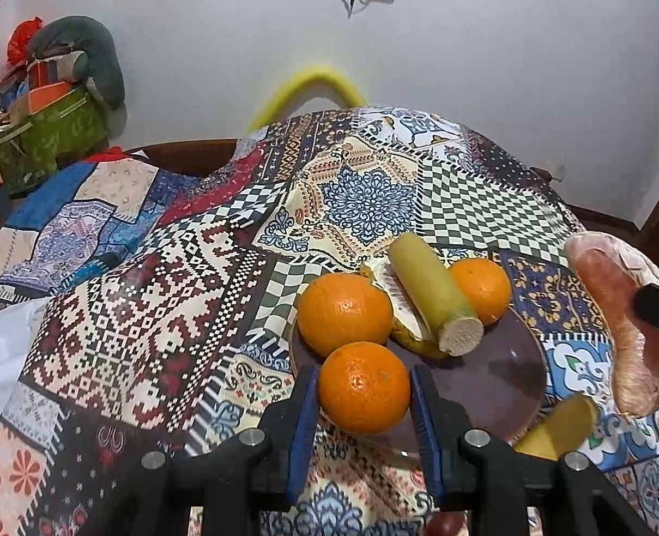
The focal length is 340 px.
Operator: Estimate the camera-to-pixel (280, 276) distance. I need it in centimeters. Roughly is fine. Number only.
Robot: 29
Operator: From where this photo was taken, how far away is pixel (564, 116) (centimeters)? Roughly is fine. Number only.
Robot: 119
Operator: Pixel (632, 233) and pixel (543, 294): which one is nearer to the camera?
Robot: pixel (543, 294)
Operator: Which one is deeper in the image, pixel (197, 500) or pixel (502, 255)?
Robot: pixel (502, 255)
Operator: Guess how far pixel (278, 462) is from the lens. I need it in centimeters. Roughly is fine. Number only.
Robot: 7
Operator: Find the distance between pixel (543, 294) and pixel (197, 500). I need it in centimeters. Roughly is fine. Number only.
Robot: 34
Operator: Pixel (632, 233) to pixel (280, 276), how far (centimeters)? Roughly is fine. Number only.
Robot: 245
